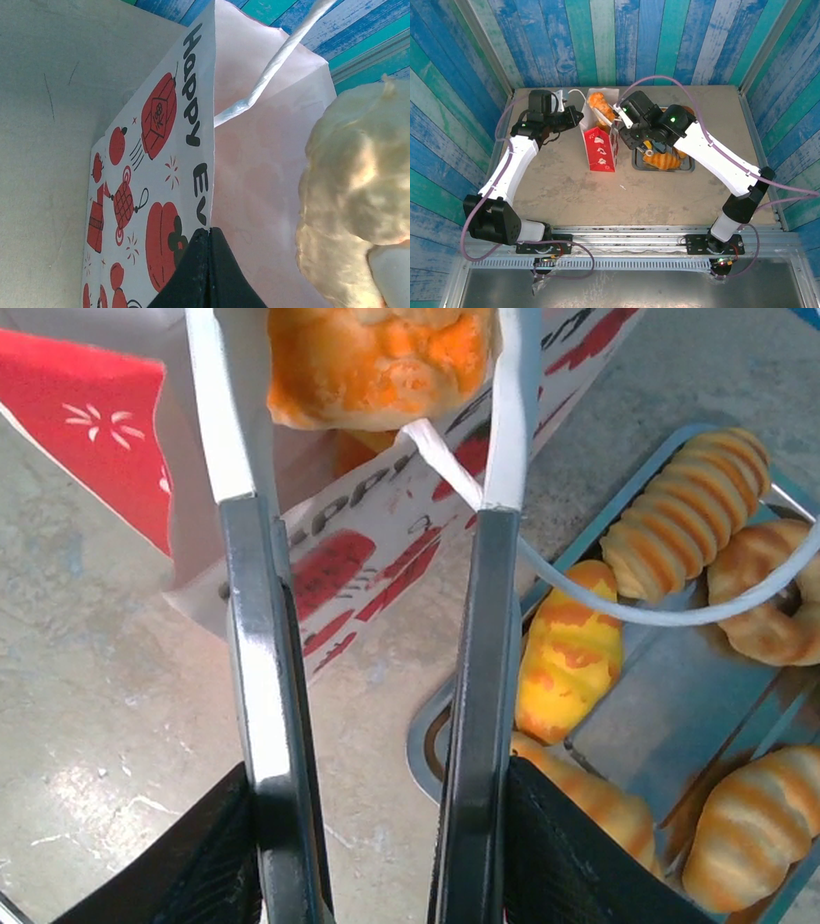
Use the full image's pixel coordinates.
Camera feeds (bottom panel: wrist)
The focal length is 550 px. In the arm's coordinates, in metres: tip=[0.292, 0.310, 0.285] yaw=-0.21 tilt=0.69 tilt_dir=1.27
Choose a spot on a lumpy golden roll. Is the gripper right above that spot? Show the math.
Lumpy golden roll: at (374, 339)
Where the gripper would land: (354, 732)
Gap right in the image ≈ -0.001 m
Gap up in the image ≈ 0.085 m
Image right, in the arm's axes = (cos(yaw), sin(yaw)) = (cos(-0.21), sin(-0.21)) = (0.978, -0.208)
Image up, in the arm's axes = (-sin(yaw), cos(yaw)) = (0.208, 0.978)
Move = gap right × image right + gap up × image up = -0.001 × (0.978, -0.208) + 0.085 × (0.208, 0.978) = (0.017, 0.083) m
New position = tip + move = (0.292, 0.310) + (0.017, 0.083) = (0.309, 0.393) m
Distance to move = √(0.017² + 0.083²) = 0.085 m
Lined up (within 0.02 m)? 0.085 ≥ 0.02, so no
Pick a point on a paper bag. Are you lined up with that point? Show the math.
Paper bag: at (347, 548)
Where the gripper would land: (354, 732)
Gap right in the image ≈ -0.006 m
Gap up in the image ≈ 0.067 m
Image right, in the arm's axes = (cos(yaw), sin(yaw)) = (cos(-0.21), sin(-0.21)) = (0.978, -0.208)
Image up, in the arm's axes = (-sin(yaw), cos(yaw)) = (0.208, 0.978)
Move = gap right × image right + gap up × image up = -0.006 × (0.978, -0.208) + 0.067 × (0.208, 0.978) = (0.008, 0.067) m
New position = tip + move = (0.292, 0.310) + (0.008, 0.067) = (0.300, 0.377) m
Distance to move = √(0.008² + 0.067²) = 0.067 m
Lined up (within 0.02 m)? 0.067 ≥ 0.02, so no
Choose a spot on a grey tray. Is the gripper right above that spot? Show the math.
Grey tray: at (653, 729)
Where the gripper would land: (354, 732)
Gap right in the image ≈ 0.208 m
Gap up in the image ≈ -0.001 m
Image right, in the arm's axes = (cos(yaw), sin(yaw)) = (cos(-0.21), sin(-0.21)) = (0.978, -0.208)
Image up, in the arm's axes = (-sin(yaw), cos(yaw)) = (0.208, 0.978)
Move = gap right × image right + gap up × image up = 0.208 × (0.978, -0.208) + (-0.001) × (0.208, 0.978) = (0.203, -0.044) m
New position = tip + move = (0.292, 0.310) + (0.203, -0.044) = (0.495, 0.266) m
Distance to move = √(0.203² + (-0.044)²) = 0.208 m
Lined up (within 0.02 m)? 0.208 ≥ 0.02, so no
